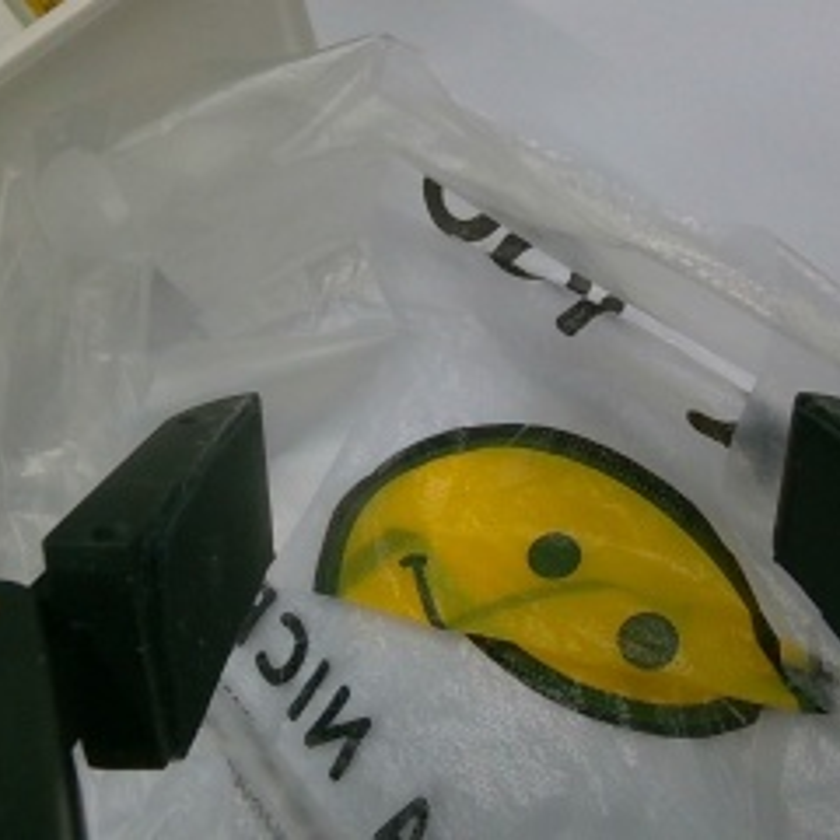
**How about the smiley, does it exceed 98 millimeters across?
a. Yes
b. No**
b

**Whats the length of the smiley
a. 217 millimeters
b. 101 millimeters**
b

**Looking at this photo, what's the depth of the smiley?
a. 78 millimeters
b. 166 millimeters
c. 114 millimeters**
b

